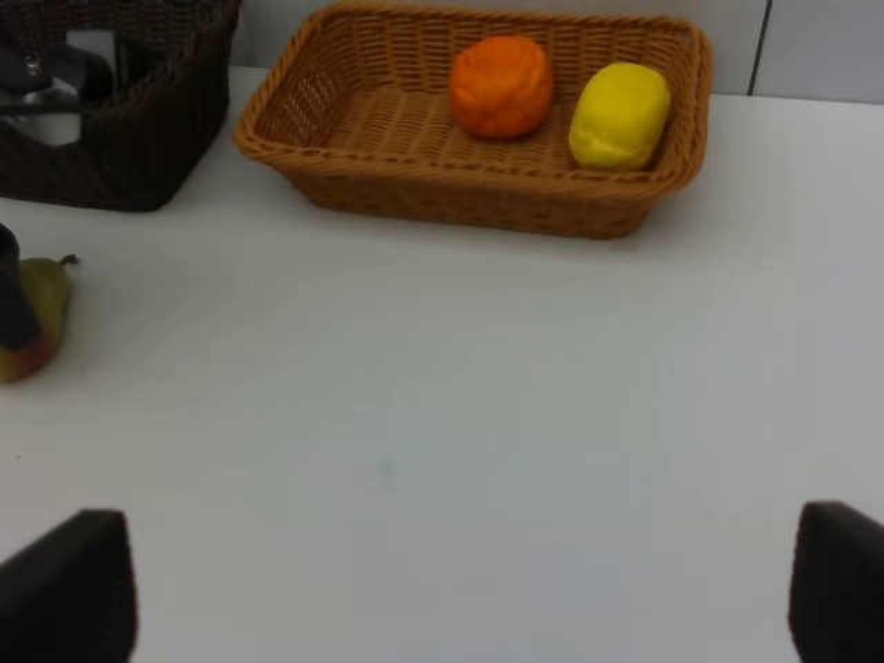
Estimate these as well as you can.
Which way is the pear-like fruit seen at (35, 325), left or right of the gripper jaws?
left
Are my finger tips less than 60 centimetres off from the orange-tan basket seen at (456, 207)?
yes
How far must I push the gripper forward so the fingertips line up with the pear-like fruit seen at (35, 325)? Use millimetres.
roughly 343 millimetres
